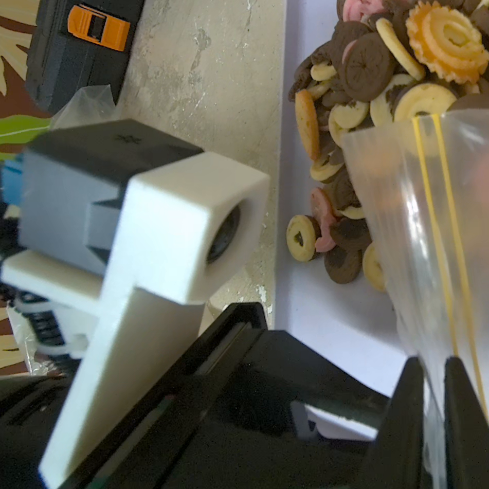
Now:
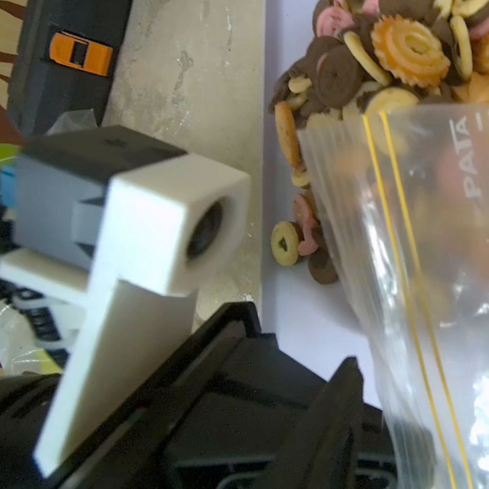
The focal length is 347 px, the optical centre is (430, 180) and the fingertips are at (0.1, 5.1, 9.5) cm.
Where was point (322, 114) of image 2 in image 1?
[346, 107]
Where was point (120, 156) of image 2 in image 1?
[136, 154]
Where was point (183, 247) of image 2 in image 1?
[204, 254]
